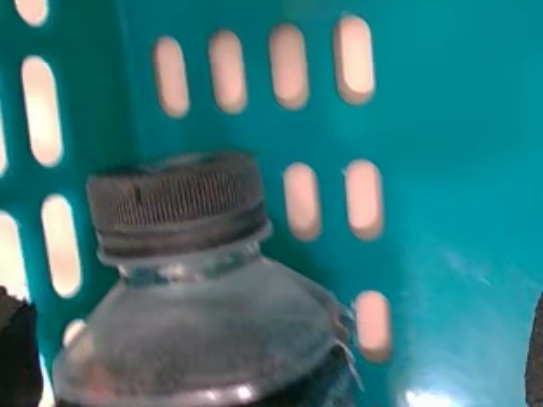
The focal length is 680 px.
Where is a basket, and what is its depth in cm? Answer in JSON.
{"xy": [491, 113], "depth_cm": 17.3}
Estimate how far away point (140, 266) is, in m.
0.151
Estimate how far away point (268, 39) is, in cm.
18.2
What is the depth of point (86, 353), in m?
0.153
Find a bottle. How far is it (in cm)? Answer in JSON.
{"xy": [204, 383], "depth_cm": 14.1}
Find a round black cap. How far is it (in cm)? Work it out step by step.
Pixel: (185, 204)
Opposite edges: (93, 223), (262, 189)
Apparent size = sqrt((262 - 93)^2 + (223 - 189)^2) = 172 px
Real size ≈ 3.9 cm
Depth = focal length * real size / apparent size = 680 * 3.9 / 172 = 15.4 cm
